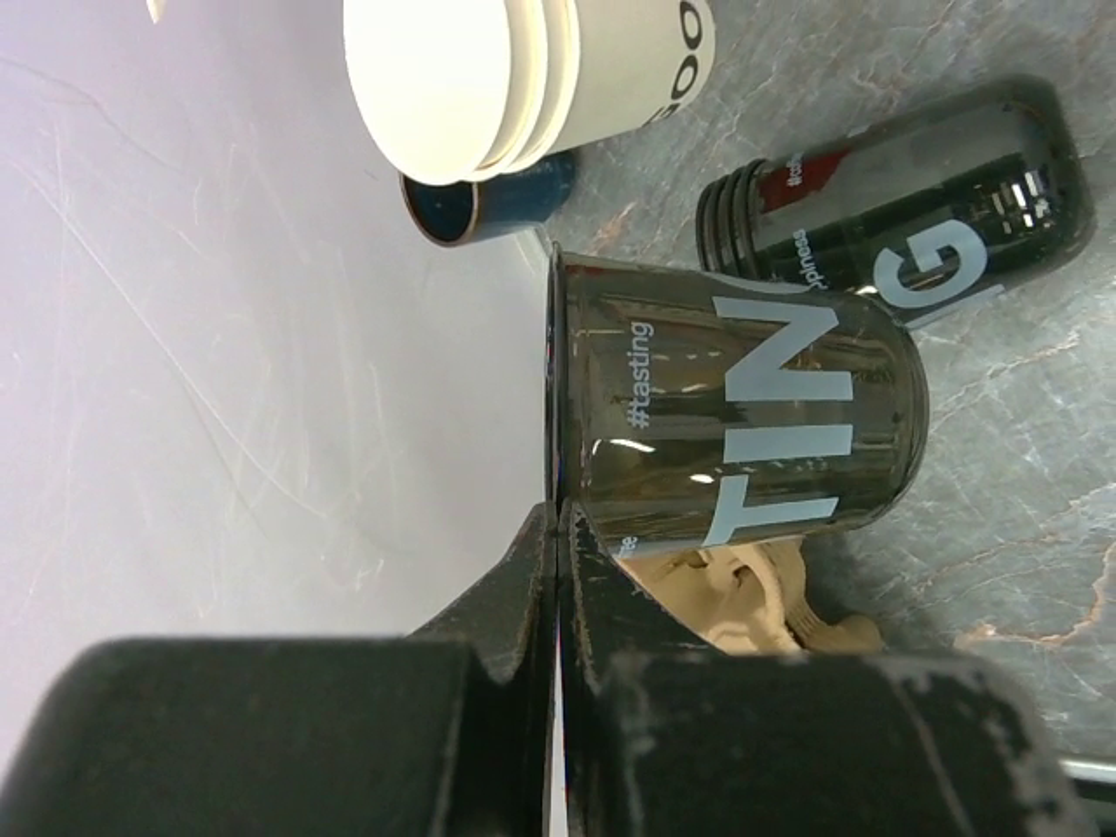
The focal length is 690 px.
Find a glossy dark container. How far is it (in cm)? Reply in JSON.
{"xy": [726, 410], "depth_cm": 15.0}
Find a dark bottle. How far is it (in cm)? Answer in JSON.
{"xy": [944, 204], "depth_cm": 21.0}
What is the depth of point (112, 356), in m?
0.334
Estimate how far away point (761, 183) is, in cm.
24.4
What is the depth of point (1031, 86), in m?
0.209
